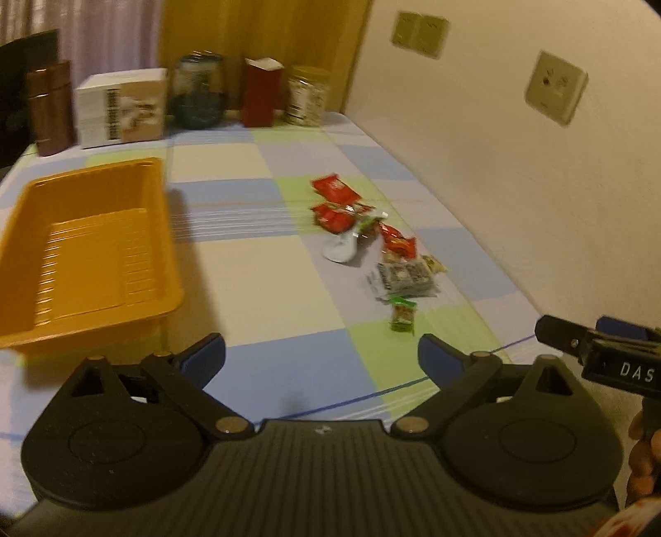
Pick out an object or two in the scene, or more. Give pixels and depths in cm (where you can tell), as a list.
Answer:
- brown flask (49, 108)
- dark glass jar (200, 91)
- yellow lid (310, 72): 60.5 cm
- desk (231, 264): 33.5 cm
- red carton (262, 93): 57.3 cm
- small green packet (403, 316): 30.9 cm

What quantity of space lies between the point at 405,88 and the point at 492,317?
50.1 centimetres

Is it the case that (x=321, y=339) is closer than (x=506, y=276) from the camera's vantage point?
Yes

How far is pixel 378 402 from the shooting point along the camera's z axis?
0.811 ft

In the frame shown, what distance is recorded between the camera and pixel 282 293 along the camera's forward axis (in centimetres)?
31.9

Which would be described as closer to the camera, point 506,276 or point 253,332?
point 253,332

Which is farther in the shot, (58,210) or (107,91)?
(107,91)

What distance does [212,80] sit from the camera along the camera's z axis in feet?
1.728

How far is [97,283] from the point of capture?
272 mm

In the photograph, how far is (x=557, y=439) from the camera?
0.140ft

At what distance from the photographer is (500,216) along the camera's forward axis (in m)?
0.428

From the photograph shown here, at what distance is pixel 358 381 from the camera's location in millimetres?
261

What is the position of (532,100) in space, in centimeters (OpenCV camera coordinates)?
(30.6, -23.3, 32.3)

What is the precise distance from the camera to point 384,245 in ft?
1.294

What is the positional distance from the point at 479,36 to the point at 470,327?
1.542 ft

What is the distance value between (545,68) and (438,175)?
29.6 cm

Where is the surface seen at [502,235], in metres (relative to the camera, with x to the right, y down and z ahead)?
(0.287, -0.041, 0.427)

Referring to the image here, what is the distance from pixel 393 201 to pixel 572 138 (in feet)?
1.023
